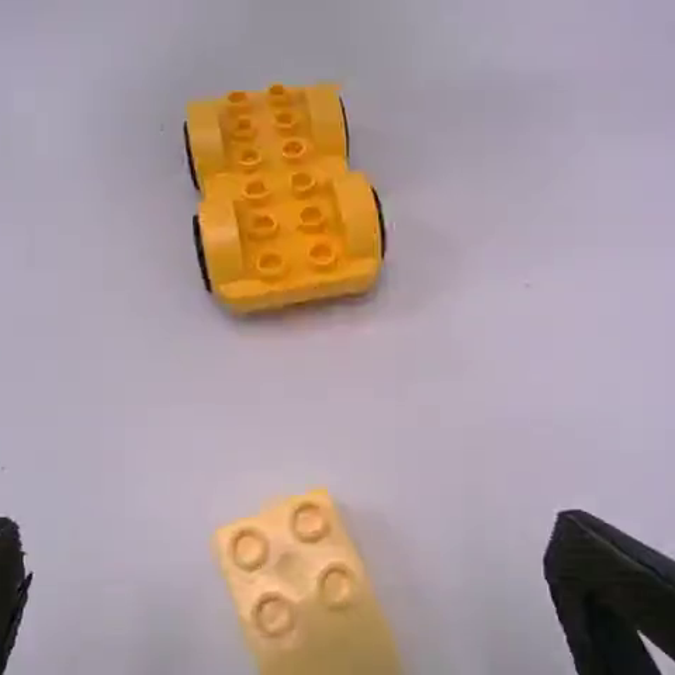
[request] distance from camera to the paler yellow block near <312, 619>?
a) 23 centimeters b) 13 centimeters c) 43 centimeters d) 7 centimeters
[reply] b)
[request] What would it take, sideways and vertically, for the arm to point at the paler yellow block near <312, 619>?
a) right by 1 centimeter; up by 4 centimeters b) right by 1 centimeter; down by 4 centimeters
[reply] b)
